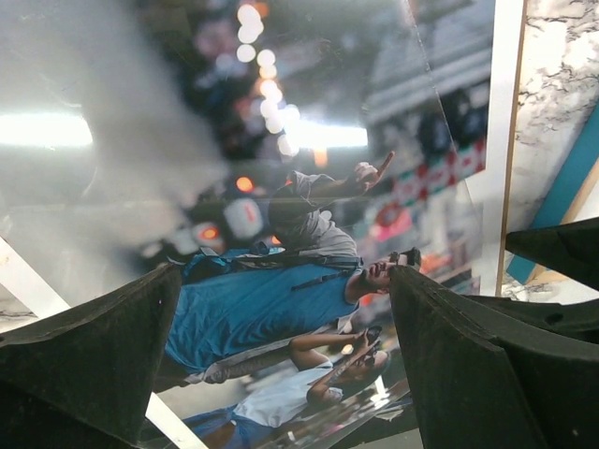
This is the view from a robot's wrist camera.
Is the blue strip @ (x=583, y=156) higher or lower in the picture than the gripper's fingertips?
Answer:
higher
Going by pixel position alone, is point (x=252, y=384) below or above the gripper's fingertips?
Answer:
below
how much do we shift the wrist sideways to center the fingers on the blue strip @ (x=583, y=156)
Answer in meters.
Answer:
right: 0.212m
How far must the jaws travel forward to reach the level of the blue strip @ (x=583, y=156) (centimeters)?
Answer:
12.9cm
